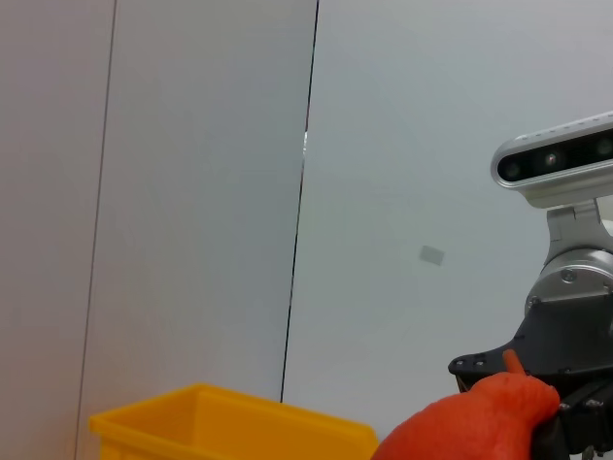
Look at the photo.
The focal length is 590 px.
The camera sees the spot at (223, 320) at a depth of 69.3 cm.
The camera sees the spot at (90, 172) at a depth of 48.9 cm.
The camera sees the spot at (369, 165) at a depth of 82.2 cm.
